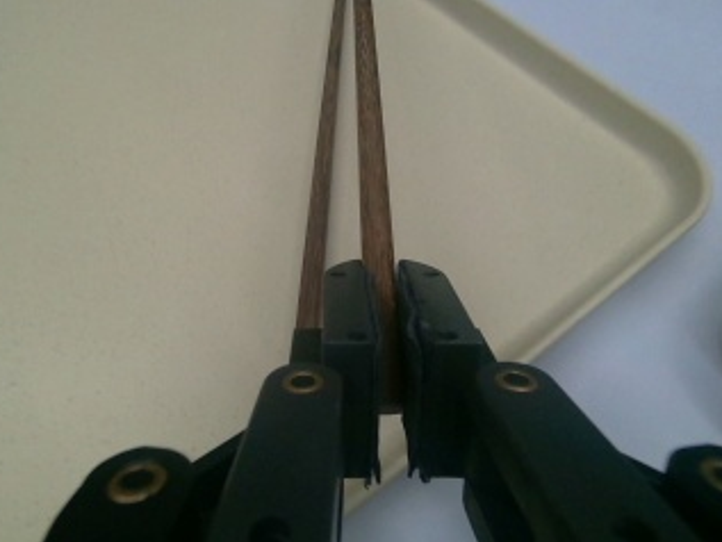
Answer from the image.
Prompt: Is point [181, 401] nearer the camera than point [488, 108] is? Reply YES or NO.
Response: YES.

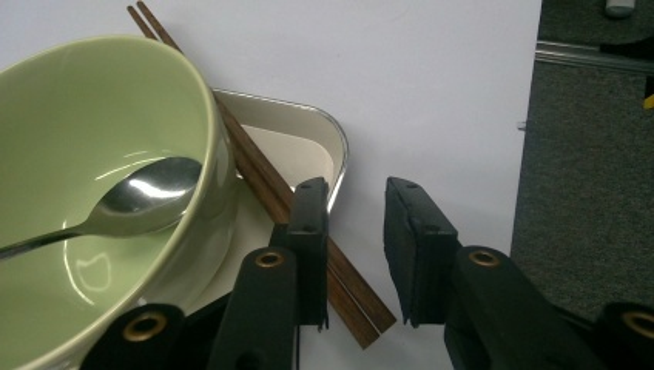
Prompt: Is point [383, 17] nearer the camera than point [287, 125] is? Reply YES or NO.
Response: NO.

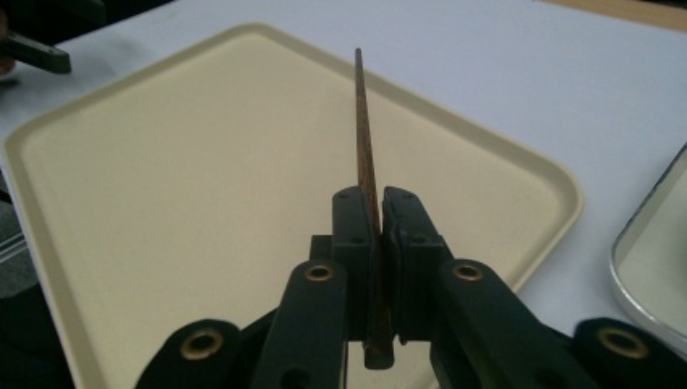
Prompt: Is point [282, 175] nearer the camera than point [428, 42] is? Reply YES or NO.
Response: YES.

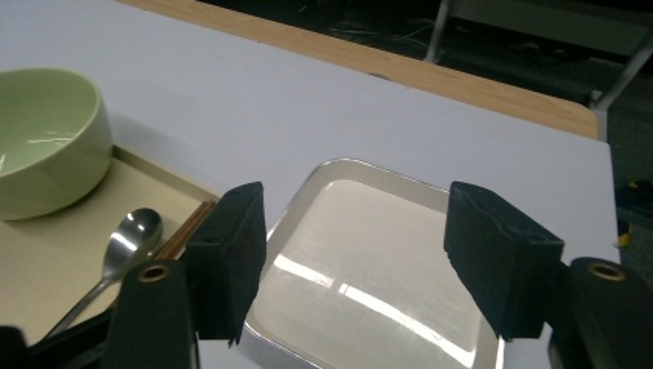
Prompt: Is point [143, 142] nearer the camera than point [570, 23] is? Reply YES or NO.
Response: YES.

